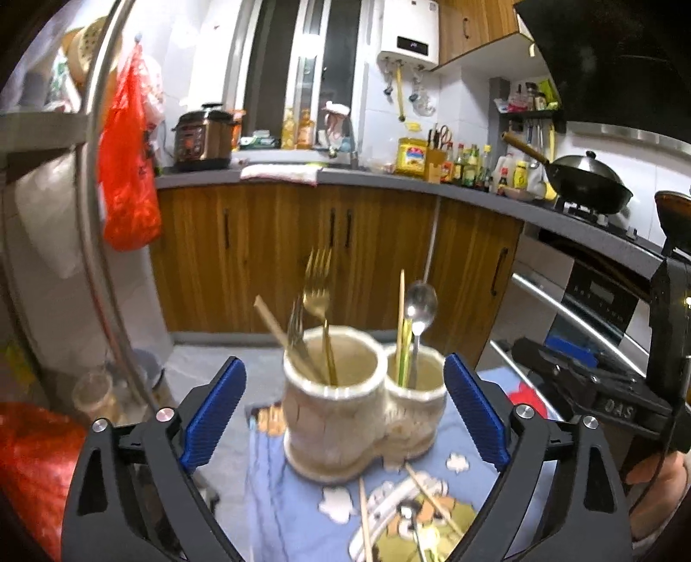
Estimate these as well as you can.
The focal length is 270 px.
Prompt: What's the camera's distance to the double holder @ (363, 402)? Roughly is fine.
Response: Looks like 190 mm.

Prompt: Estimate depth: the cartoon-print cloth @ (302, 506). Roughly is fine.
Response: Its depth is about 200 mm.

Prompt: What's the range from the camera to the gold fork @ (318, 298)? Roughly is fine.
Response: Its depth is about 243 mm.

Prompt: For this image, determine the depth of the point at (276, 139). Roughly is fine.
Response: It's roughly 1315 mm from the lens.

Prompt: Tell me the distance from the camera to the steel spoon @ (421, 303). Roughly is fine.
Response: Close to 281 mm.

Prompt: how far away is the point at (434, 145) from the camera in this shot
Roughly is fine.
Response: Close to 1260 mm.

